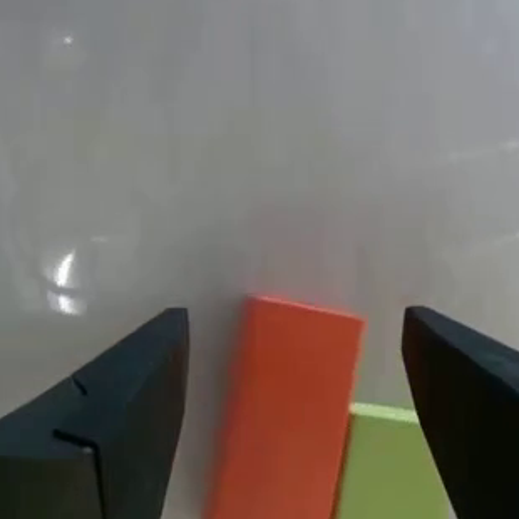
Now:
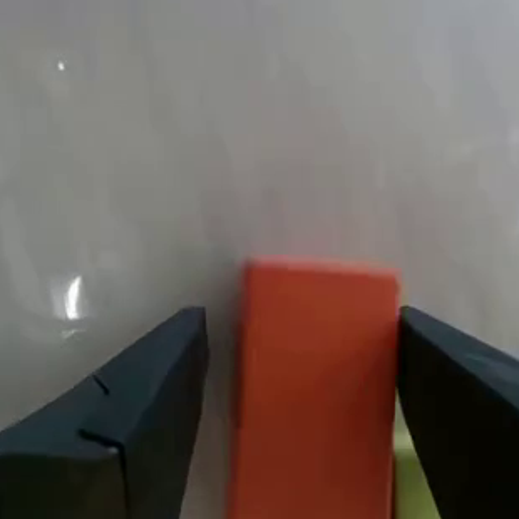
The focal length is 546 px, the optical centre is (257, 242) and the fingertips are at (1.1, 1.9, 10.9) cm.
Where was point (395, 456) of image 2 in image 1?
[347, 460]
